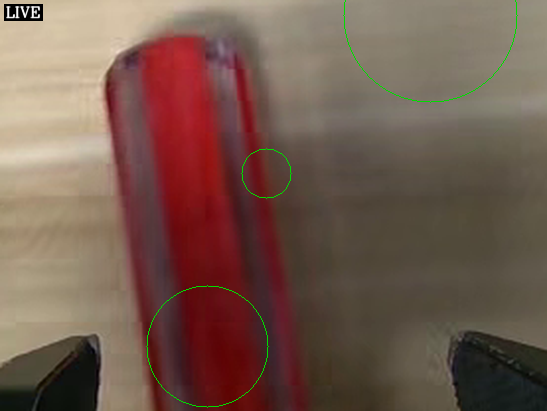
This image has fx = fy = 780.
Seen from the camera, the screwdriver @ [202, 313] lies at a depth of 112 millimetres.
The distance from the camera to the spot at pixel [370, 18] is 138 millimetres.
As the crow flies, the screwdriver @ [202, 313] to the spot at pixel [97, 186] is 32 millimetres.
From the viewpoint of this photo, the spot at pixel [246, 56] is 135 millimetres away.
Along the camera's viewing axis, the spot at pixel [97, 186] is 129 millimetres out.
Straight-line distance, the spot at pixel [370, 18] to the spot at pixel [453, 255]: 43 millimetres.
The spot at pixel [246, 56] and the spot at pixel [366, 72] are 20 millimetres apart.
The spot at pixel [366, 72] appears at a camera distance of 135 millimetres.
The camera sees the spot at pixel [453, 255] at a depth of 127 millimetres.
